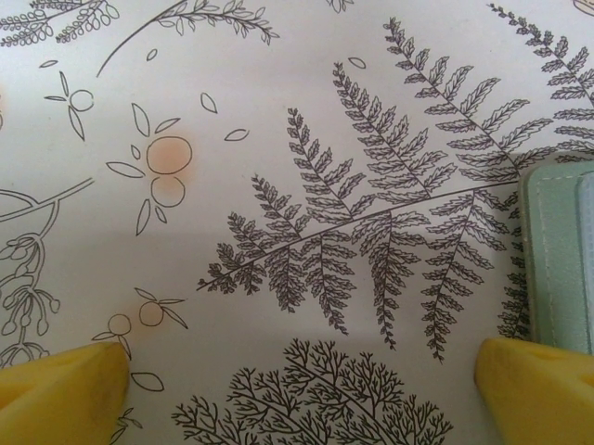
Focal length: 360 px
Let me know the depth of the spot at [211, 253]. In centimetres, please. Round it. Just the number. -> 10
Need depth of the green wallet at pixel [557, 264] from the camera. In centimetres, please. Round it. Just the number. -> 9
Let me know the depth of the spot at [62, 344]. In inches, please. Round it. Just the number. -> 4
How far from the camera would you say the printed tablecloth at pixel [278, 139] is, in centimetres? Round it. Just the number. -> 10
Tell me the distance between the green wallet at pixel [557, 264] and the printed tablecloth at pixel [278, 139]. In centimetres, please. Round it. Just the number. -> 8
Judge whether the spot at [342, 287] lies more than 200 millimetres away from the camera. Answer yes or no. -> no
